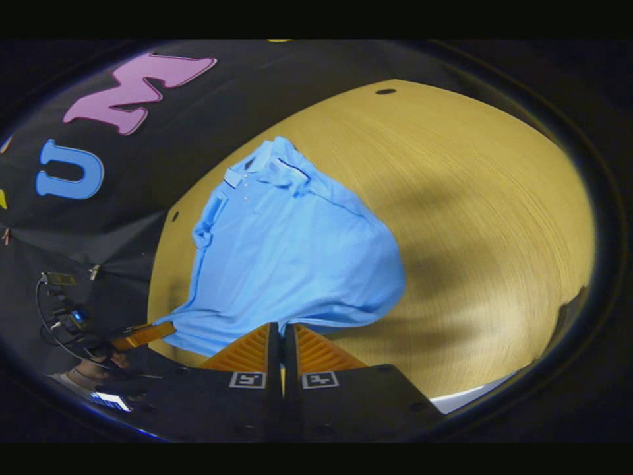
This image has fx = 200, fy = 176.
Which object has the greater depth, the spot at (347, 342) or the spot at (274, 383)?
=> the spot at (347, 342)
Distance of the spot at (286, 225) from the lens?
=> 30.2cm
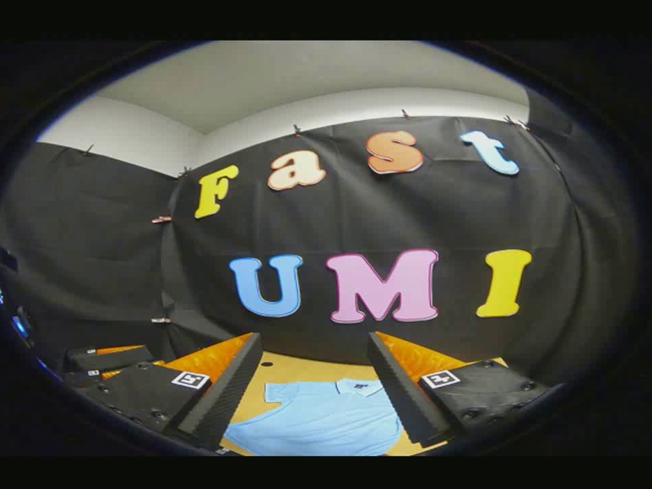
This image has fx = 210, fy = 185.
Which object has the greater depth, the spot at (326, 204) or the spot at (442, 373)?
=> the spot at (326, 204)
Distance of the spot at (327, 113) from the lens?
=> 112.4cm
